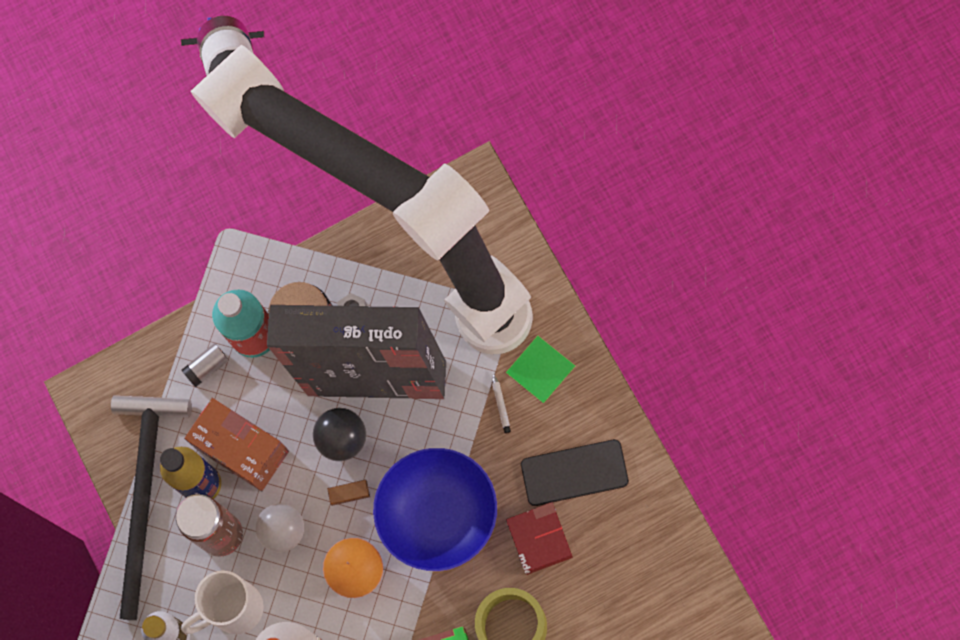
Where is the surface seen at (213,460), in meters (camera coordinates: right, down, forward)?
(-0.374, 0.197, 3.124)

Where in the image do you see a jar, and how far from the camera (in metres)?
[209,525], 2.950 metres

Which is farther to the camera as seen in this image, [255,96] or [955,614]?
[955,614]

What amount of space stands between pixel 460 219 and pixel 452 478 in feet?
1.61

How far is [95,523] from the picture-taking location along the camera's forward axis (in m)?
4.01

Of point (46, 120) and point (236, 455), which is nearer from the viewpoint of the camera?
point (236, 455)

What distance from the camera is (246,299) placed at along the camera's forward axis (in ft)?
10.00

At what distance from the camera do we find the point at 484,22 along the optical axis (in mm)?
4182

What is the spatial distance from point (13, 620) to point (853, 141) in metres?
1.76

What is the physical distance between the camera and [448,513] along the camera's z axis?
3.07 metres

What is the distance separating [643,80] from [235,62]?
4.665 ft

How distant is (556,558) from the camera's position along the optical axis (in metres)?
3.02

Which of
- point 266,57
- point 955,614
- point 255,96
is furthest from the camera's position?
point 266,57

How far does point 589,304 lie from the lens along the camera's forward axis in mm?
4018

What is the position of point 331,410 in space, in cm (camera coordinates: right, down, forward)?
(-20.4, 12.5, 306.8)

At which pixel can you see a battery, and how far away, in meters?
[205,365], 3.133 meters

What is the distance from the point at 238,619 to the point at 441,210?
0.65 meters

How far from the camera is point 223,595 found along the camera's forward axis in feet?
10.08

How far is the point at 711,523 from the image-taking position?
389.1cm
